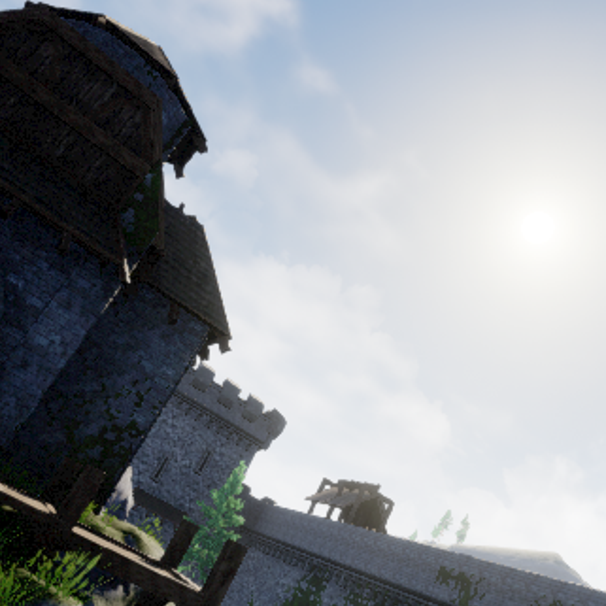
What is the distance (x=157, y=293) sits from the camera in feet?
56.6

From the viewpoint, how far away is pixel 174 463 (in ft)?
159

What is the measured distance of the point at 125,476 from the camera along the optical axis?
24.5 metres

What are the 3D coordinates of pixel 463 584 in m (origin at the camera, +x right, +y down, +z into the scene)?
(8.14, 14.25, 29.30)

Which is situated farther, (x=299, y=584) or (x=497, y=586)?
(x=299, y=584)

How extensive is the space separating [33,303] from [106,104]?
194 inches

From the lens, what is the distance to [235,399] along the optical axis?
166ft

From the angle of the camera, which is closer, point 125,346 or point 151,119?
point 151,119

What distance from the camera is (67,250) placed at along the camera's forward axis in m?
12.5

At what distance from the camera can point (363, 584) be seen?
36017 millimetres

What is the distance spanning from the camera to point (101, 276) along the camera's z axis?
13.6m

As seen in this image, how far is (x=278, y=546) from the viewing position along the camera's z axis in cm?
4697

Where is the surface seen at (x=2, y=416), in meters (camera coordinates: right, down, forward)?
(-5.89, 2.28, 12.29)

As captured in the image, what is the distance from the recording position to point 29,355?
12.7 metres

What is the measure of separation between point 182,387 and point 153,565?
121ft

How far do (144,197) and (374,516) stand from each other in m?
36.9

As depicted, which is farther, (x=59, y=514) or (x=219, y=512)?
(x=219, y=512)

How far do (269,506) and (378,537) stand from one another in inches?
672

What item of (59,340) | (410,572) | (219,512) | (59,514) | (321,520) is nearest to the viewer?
(59,514)

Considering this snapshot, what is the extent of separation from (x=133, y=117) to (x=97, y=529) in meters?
9.57

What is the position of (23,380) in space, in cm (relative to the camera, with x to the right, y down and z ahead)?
(-561, 161, 1257)

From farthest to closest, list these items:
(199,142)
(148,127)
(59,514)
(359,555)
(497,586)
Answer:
(359,555) > (497,586) > (199,142) > (148,127) > (59,514)

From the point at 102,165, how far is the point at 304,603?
116 feet
